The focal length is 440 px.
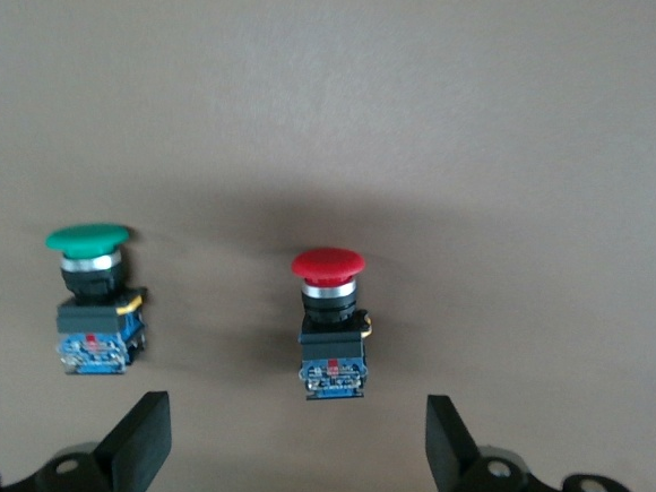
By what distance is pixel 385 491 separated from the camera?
0.283 meters

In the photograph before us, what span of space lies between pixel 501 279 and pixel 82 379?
259 millimetres

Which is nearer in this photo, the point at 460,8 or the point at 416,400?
the point at 460,8

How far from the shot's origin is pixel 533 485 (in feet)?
0.342

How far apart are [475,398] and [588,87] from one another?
7.38 inches

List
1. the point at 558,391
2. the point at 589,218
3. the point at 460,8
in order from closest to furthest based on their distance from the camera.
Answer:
the point at 460,8, the point at 589,218, the point at 558,391

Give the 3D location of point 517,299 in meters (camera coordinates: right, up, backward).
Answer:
(0.110, -0.031, -0.253)

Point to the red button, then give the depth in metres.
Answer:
(328, 313), 0.228 metres

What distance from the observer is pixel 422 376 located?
0.265 m

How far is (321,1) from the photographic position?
0.219 meters

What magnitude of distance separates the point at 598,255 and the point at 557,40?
0.392 ft

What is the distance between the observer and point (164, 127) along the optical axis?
0.234m

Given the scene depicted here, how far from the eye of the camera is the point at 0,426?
275mm

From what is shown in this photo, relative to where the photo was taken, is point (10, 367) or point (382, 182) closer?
point (382, 182)

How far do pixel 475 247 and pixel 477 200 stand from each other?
0.086 ft

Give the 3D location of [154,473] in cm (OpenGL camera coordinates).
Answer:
(-5.5, -7.2, -13.8)

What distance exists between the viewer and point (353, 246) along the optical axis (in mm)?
248

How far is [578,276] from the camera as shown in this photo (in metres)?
0.250
